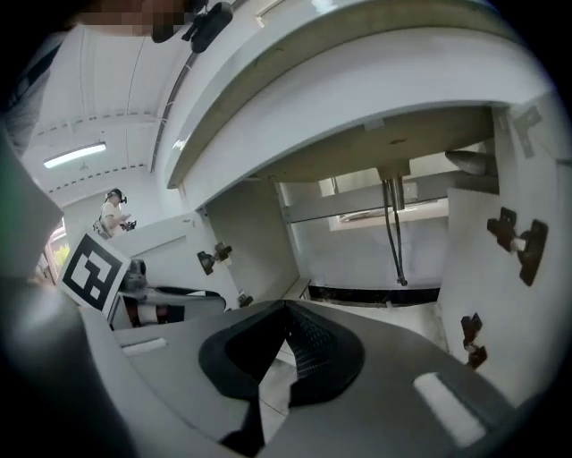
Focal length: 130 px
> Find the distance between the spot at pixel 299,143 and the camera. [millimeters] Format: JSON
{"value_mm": 125}
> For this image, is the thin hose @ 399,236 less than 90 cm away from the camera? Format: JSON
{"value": true}
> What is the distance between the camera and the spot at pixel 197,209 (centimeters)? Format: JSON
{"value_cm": 29.9}
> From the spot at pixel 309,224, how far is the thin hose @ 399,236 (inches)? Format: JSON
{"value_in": 15.2}
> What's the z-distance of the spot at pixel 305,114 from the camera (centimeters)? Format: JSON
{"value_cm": 10.5}
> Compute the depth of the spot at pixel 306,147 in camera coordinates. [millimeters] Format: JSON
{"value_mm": 146}
